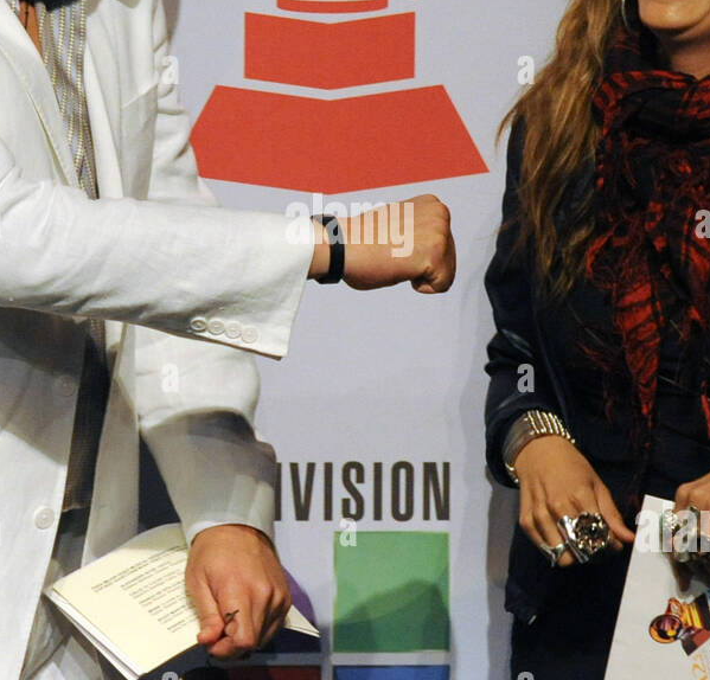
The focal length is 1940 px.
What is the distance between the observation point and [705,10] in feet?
8.75

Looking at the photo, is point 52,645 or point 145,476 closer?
point 52,645

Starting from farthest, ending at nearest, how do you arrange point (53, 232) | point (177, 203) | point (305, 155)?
point (305, 155) > point (177, 203) > point (53, 232)

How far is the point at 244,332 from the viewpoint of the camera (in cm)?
235

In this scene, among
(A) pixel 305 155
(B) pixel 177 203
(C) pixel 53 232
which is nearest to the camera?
(C) pixel 53 232

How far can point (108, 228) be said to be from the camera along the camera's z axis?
7.48 ft

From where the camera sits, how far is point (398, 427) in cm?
325

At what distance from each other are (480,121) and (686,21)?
567 mm

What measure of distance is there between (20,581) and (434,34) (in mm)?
1178

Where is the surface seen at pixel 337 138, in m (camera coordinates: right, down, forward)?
(-0.03, -0.33, 3.16)

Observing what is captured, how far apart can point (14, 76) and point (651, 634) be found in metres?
1.12

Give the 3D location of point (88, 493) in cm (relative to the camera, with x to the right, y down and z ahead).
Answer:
(-37, 21, 269)

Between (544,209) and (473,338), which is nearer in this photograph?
(544,209)

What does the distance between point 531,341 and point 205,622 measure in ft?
2.11

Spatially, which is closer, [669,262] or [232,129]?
[669,262]

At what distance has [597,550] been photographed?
8.36 ft

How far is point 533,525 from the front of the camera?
2605 millimetres

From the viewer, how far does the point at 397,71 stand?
315cm

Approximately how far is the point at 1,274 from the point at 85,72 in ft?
1.58

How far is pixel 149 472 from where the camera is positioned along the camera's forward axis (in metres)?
3.26

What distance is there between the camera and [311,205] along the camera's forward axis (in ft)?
10.4

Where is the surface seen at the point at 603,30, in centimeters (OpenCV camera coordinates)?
(36, -45, 280)

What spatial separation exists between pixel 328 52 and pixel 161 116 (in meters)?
0.42
